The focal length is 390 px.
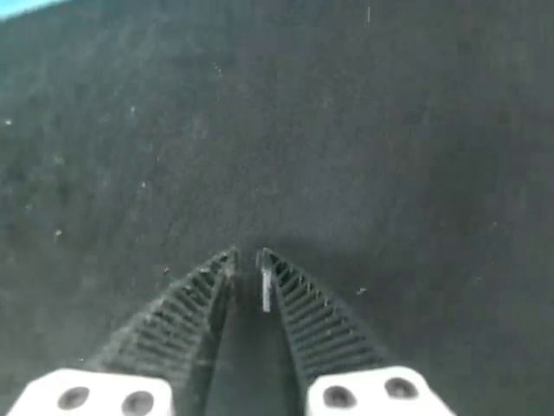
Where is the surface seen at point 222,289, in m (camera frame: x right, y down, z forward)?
(-0.014, 0.024, 0.111)

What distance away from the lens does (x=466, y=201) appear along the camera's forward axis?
0.153m

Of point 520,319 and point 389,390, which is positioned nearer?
point 389,390

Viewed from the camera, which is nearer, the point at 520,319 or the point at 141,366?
the point at 141,366

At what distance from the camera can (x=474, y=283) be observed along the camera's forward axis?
152 mm

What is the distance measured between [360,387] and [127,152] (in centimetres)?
10.3

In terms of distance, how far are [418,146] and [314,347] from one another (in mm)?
94

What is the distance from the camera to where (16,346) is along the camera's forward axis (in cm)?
12.8

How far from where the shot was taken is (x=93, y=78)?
134mm

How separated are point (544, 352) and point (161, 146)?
16.8 centimetres

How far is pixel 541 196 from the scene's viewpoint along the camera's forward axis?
15.8 cm

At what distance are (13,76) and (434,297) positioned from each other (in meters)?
0.167

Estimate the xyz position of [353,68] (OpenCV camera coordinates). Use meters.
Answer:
(0.031, -0.051, 0.148)

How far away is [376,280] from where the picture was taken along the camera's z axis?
14.6 cm

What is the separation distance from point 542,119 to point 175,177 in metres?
0.147

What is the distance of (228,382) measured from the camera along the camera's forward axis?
0.131 metres

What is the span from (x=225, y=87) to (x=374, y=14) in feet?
0.210

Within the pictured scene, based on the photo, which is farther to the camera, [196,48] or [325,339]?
[196,48]

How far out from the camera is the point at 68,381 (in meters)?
0.075

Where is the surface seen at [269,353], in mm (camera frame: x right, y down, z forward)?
(-1, 50, 133)

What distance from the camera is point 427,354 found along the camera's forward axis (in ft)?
0.484
